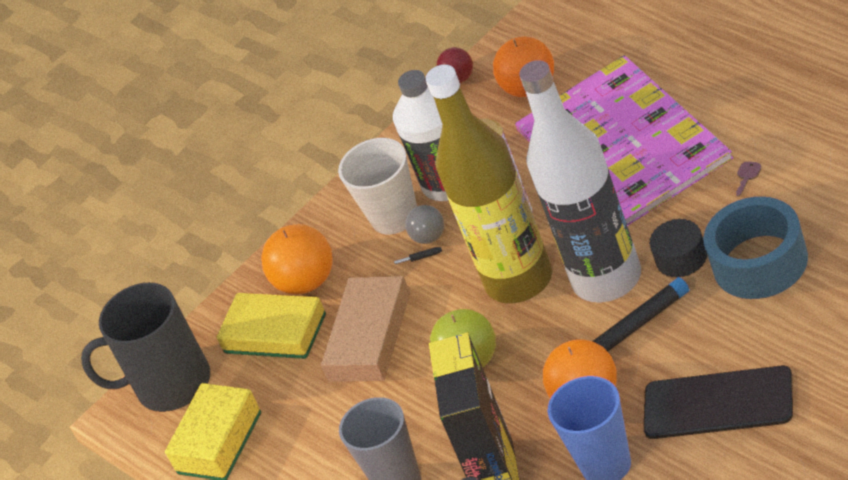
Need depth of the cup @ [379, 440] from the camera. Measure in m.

2.71

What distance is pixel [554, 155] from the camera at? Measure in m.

2.68

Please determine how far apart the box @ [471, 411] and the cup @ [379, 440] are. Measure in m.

0.20

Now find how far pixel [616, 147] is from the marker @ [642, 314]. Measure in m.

0.26

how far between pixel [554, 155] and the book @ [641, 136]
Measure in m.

0.30

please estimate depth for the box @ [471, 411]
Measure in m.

2.54

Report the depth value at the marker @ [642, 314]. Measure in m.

2.76

